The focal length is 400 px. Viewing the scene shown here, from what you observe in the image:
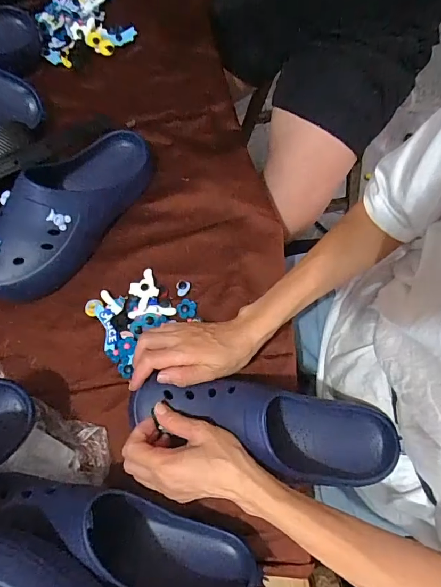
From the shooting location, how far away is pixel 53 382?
50.9 centimetres

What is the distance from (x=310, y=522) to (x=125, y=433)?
0.24 meters

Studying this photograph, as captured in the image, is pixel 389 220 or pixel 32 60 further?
pixel 32 60

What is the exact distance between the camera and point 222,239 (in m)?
0.54

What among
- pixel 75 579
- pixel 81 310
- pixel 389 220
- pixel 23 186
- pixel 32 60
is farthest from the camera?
pixel 32 60

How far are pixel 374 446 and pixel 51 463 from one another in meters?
0.37

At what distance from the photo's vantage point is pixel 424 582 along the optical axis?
310mm

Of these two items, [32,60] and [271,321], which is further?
[32,60]

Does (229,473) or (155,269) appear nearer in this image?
(229,473)

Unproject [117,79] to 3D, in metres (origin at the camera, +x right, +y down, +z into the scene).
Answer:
(-0.168, -0.350, 0.647)

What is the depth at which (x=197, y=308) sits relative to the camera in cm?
51.4

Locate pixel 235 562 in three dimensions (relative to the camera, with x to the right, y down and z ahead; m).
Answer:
(0.015, 0.270, 0.397)

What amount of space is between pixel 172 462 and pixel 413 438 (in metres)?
0.21

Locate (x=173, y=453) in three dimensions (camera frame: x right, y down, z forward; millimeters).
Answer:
(-43, 147, 365)

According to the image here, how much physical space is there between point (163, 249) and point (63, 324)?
0.17 m

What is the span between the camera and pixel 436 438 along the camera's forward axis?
0.919 feet

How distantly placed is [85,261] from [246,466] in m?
0.35

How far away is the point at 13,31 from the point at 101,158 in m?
0.29

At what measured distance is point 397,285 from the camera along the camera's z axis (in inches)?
17.12

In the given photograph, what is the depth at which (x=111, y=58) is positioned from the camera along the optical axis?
664 mm

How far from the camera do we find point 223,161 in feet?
1.85

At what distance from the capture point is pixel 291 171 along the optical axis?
24.78 inches

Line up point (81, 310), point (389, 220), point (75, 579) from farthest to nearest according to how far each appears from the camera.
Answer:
point (81, 310) → point (389, 220) → point (75, 579)
